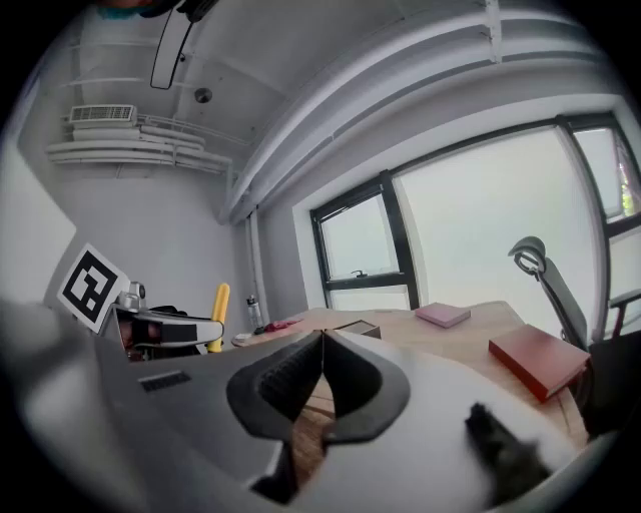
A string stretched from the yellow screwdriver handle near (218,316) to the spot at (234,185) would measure 5 ft.
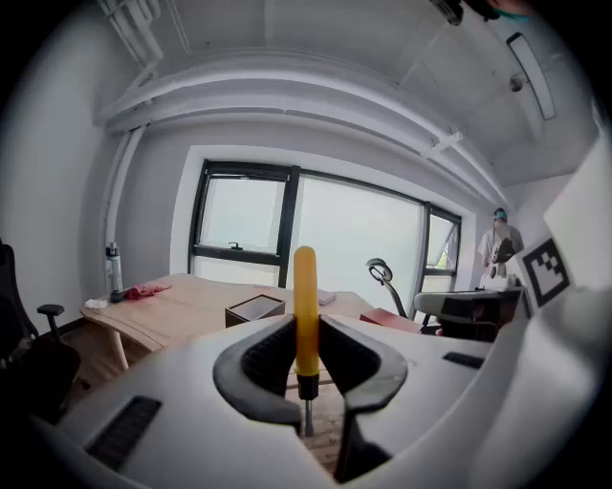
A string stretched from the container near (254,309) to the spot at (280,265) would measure 3 ft.
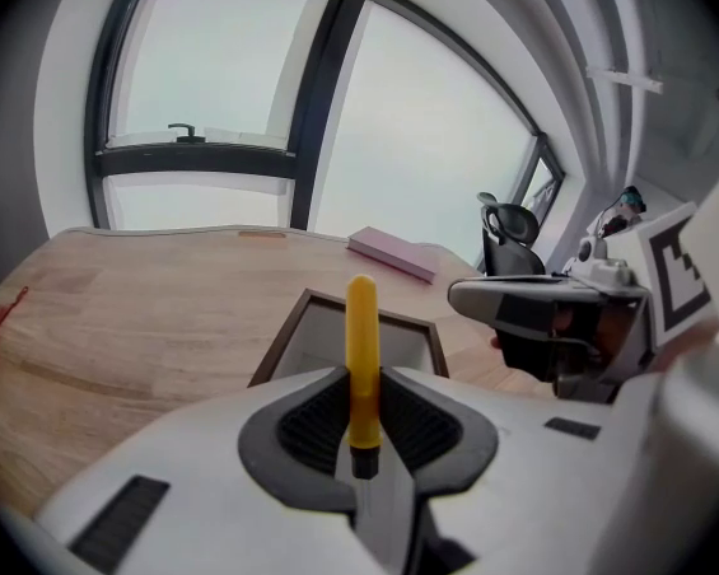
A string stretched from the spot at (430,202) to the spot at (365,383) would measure 4 ft.
